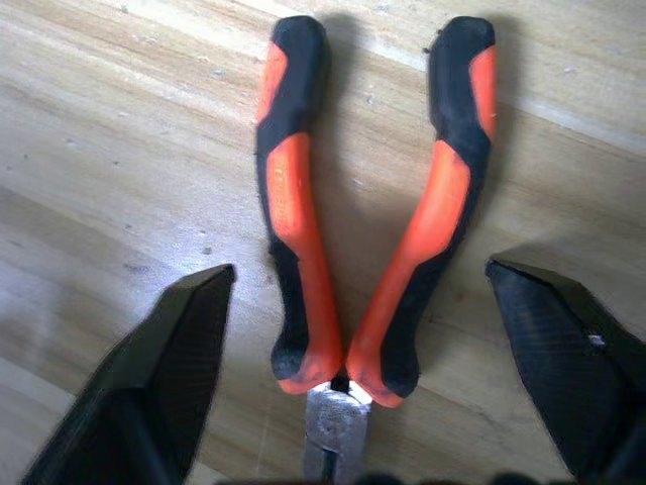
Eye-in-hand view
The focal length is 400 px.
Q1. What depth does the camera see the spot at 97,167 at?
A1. 0.126 m

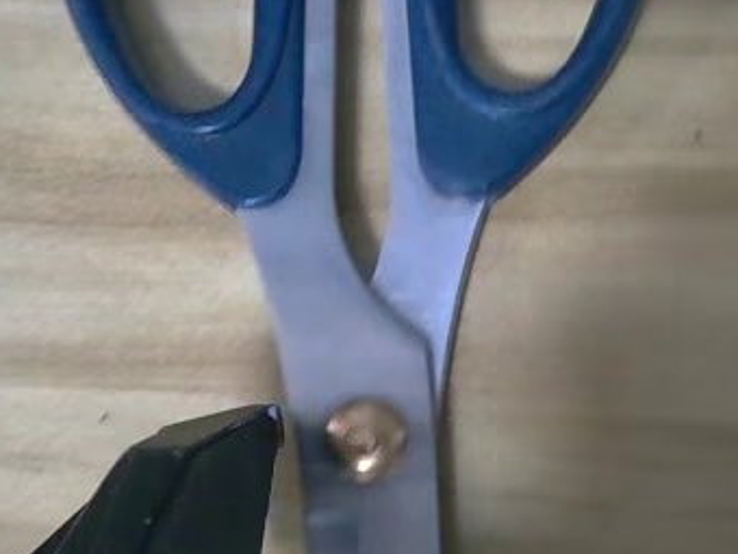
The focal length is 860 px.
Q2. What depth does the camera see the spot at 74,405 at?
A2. 0.121 m

